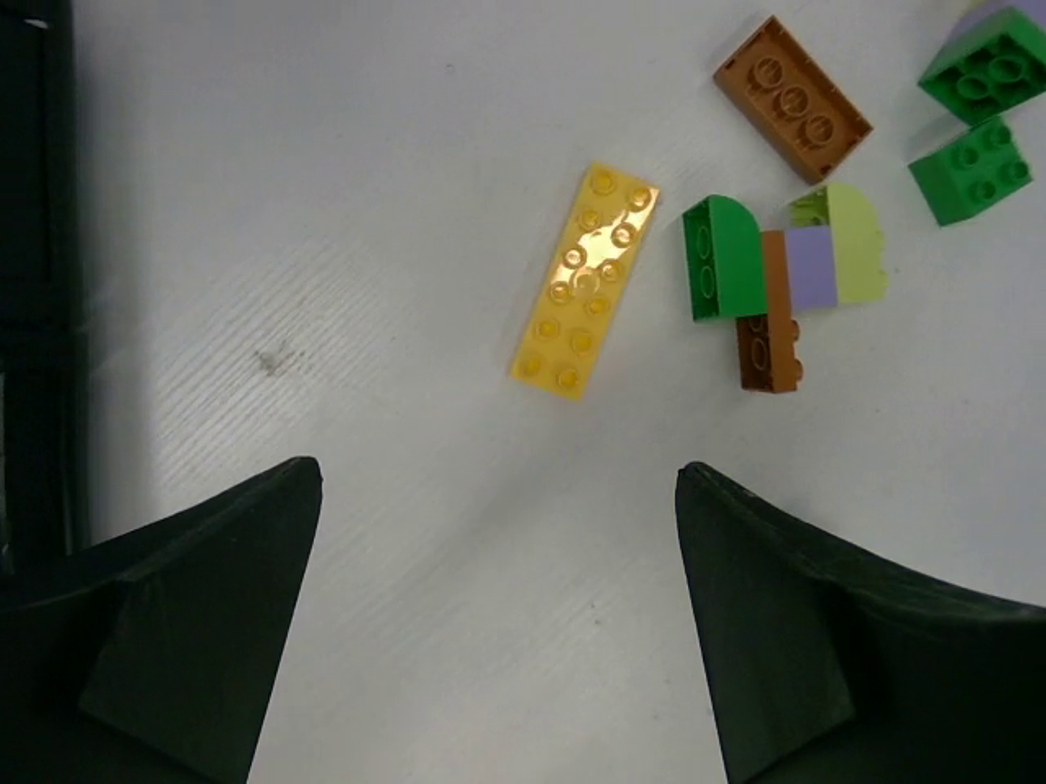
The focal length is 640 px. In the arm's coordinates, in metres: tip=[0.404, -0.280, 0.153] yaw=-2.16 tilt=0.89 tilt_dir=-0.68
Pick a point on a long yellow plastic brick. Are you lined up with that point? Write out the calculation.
Long yellow plastic brick: pixel (587, 283)
Going straight down, the gripper lands at: (474, 443)
Error right in the picture: about 0.047 m
Error up in the picture: about 0.067 m
Picture right, in the arm's axes = (cos(yaw), sin(yaw)) = (cos(-2.16), sin(-2.16)) = (-0.556, -0.831)
Picture up, in the arm's axes = (-sin(yaw), cos(yaw)) = (0.831, -0.556)
Move = error right * picture right + error up * picture up = 0.047 * (-0.556, -0.831) + 0.067 * (0.831, -0.556) = (0.030, -0.076) m
Target = tip + move = (0.404, -0.280) + (0.030, -0.076) = (0.434, -0.356) m
Length of the move = sqrt(0.030^2 + (-0.076)^2) = 0.082 m
Lined up (within 0.02 m)? 0.082 >= 0.02, so no
